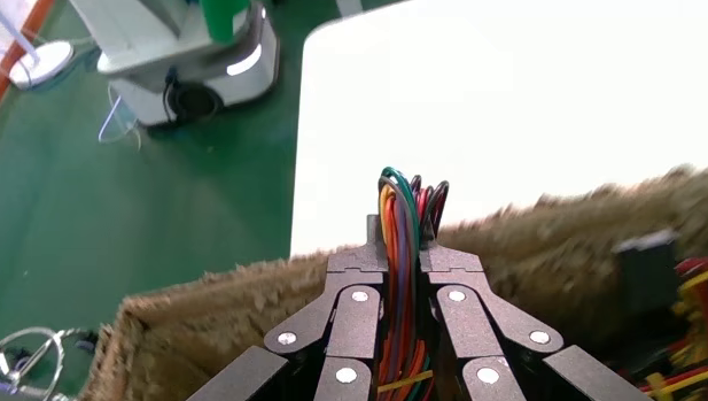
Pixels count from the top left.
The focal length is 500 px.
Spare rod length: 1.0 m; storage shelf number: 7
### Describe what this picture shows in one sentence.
A gripper holds a bundle of colourful wires above a brown, rough-edged box, with a white surface and a green floor beyond it.

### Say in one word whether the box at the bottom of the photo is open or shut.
Open

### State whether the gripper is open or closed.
The gripper is closed on something.

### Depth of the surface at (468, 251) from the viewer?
18.9 cm

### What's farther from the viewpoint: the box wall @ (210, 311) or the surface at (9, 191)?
the surface at (9, 191)

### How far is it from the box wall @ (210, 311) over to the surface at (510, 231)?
12.8 cm

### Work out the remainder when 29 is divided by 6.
The remainder is 5.

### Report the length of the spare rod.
The spare rod is 1.0 m long.

